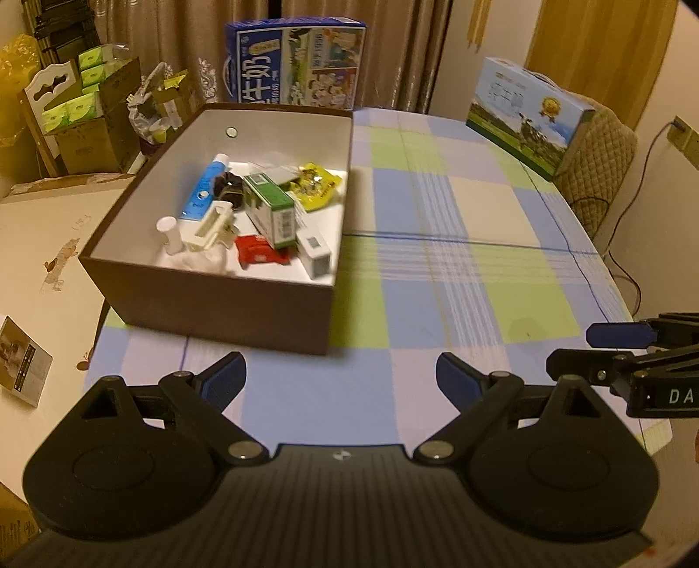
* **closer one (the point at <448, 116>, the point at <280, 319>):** the point at <280, 319>
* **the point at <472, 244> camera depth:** 458 mm
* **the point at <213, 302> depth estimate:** 260 mm
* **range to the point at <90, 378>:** 266 mm
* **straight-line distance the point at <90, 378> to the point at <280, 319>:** 238 mm
